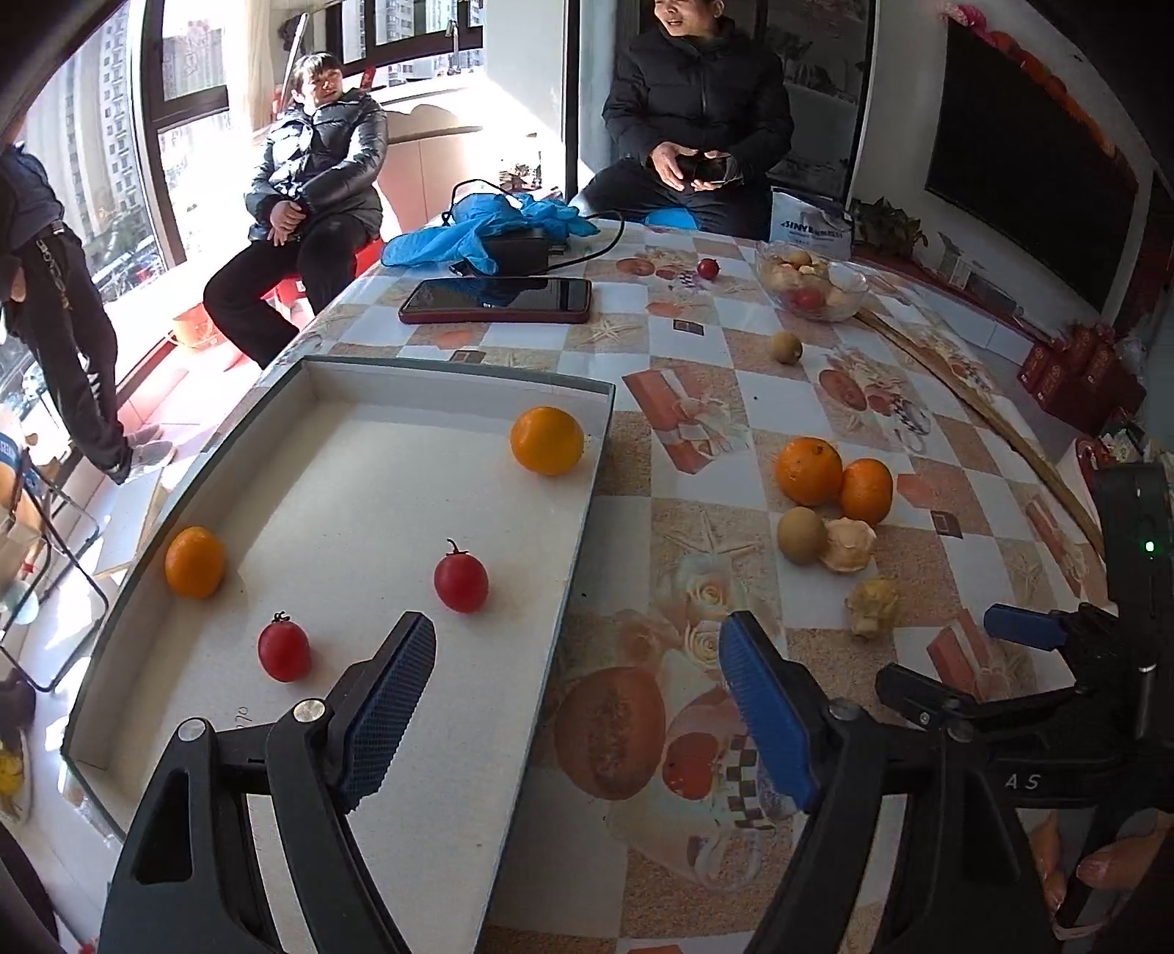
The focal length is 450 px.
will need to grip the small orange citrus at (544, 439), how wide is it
1.4 inches
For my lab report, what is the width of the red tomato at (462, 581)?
0.9 inches
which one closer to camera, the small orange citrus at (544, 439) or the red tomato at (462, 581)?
The red tomato
